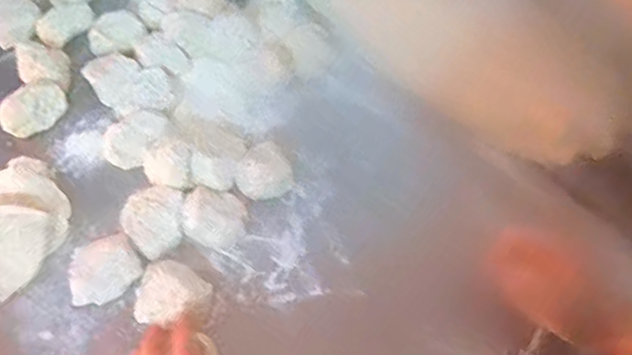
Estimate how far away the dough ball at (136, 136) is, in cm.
56.4
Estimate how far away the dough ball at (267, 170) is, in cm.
54.9
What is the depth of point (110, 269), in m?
0.495
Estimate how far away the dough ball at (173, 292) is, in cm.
49.8
